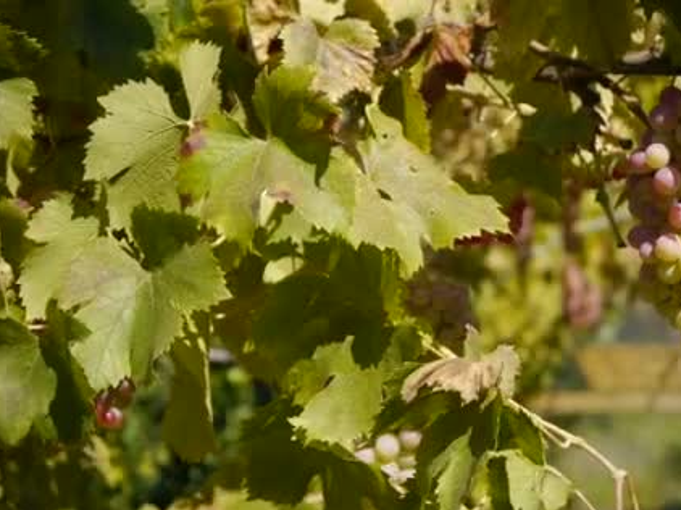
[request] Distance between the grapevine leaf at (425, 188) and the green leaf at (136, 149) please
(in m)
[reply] 0.188m
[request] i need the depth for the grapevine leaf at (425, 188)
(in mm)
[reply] 1548mm
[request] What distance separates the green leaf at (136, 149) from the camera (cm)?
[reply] 151.3cm
